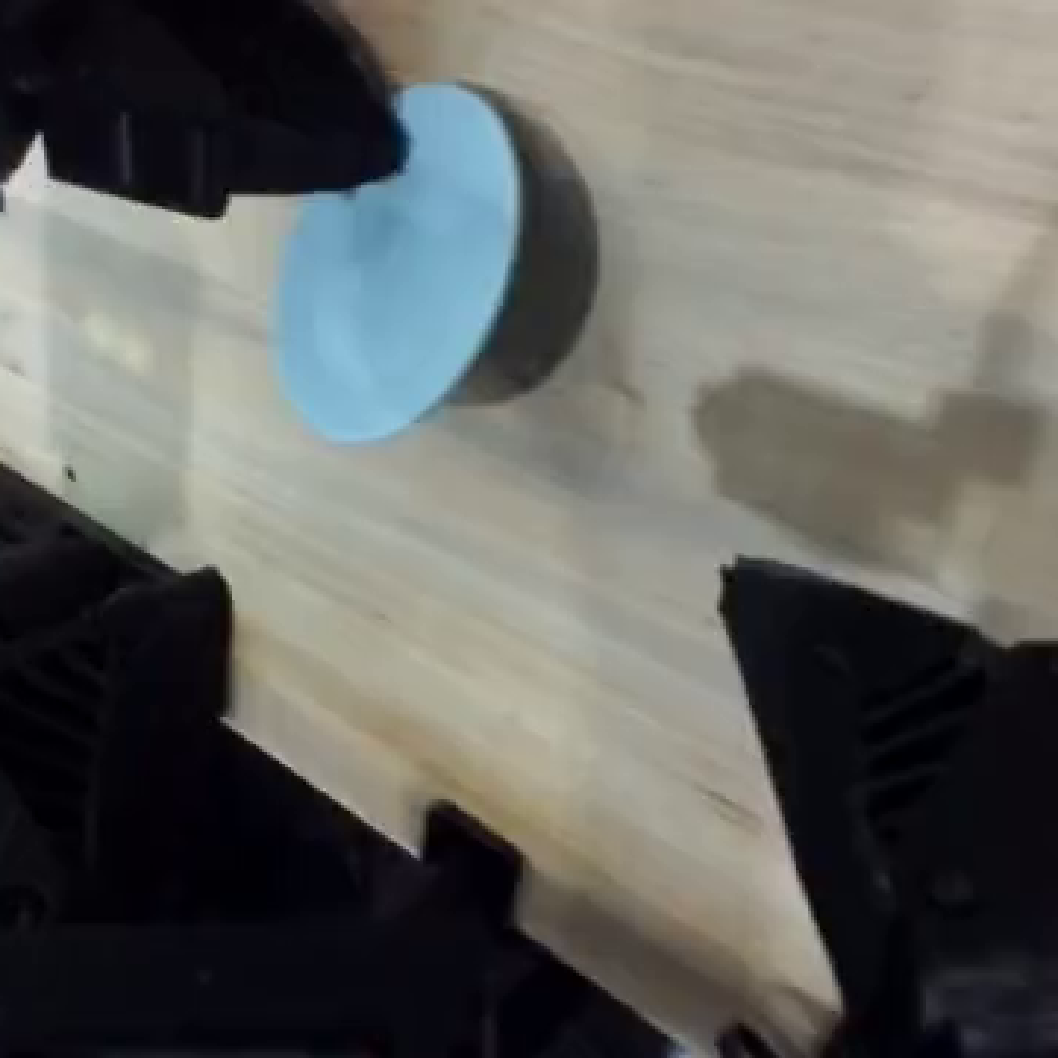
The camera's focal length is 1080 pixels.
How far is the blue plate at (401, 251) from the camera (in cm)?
33.0
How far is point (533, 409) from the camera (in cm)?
35.6
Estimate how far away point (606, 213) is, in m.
0.317
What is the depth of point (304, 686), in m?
0.482
